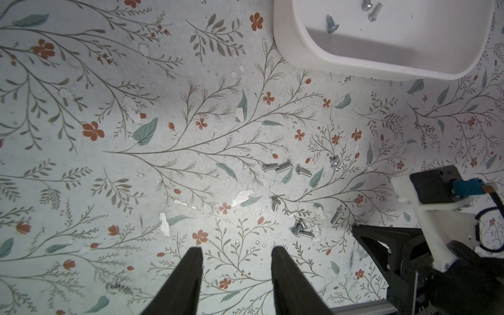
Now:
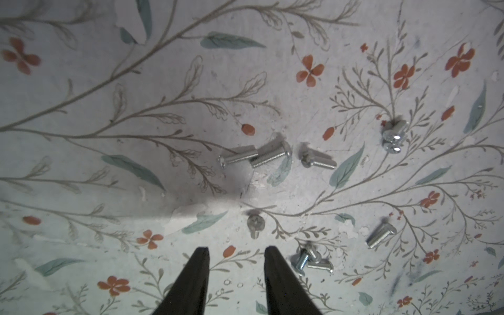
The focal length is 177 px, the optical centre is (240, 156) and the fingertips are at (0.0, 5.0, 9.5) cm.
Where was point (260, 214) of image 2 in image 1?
[277, 198]
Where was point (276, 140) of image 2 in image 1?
[286, 162]
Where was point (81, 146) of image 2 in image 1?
[210, 158]
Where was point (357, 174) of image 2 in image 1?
[322, 181]
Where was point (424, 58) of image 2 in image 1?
[342, 133]
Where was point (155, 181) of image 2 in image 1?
[234, 176]
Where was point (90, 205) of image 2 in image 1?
[204, 186]
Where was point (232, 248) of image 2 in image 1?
[262, 218]
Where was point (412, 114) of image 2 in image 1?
[342, 154]
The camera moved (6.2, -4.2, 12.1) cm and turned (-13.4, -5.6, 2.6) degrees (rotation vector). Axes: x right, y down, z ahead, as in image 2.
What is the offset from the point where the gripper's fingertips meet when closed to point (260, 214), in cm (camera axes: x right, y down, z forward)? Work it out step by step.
Same point in image 1: (277, 198)
Lens distortion: small
With the camera's turn undone = (277, 198) rotated by (13.4, 5.6, -2.6) degrees = (295, 154)
Parallax in y = 154 − 214 = -60 px
Pixels from centre = 154 − 156 = -2 px
Depth = (focal length × move down − pixels from centre × move ahead) / parallax = (177 × (-4.2) − (-2) × 12.1) / (-60) = (-743.4 − (-24.2)) / (-60) = -719.2 / (-60) = 12.0 cm
Right of the camera ≈ 1.4 cm
Down from the camera ≈ 3.7 cm
From the fingertips = (right, down, depth) − fingertips = (1.4, 3.7, 12.0) − (0.0, 5.0, 9.5) = (1.4, -1.3, 2.5) cm
Is that point where the fingertips would close? no
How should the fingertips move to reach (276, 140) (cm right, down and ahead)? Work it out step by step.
Same point in image 1: (286, 162)
Lens distortion: small
With the camera's turn undone = (286, 162) rotated by (13.4, 5.6, -2.6) degrees = (306, 117)
Parallax in x = 306 − 276 = 30 px
Pixels from centre = 306 − 240 = 66 px
Depth = (focal length × move right − pixels from centre × move ahead) / parallax = (177 × 6.2 − 66 × 12.1) / 30 = (1097.4 − 798.6) / 30 = 298.8 / 30 = 10.0 cm
Right of the camera = (x − centre x) × depth / focal length = (276 − 240) × 10.0 / 177 = 2.0 cm
Down from the camera = (y − centre y) × depth / focal length = (140 − 156) × 10.0 / 177 = -0.9 cm
From the fingertips = (right, down, depth) − fingertips = (2.0, -0.9, 10.0) − (0.0, 5.0, 9.5) = (2.0, -5.9, 0.5) cm
Is that point where the fingertips would close? no
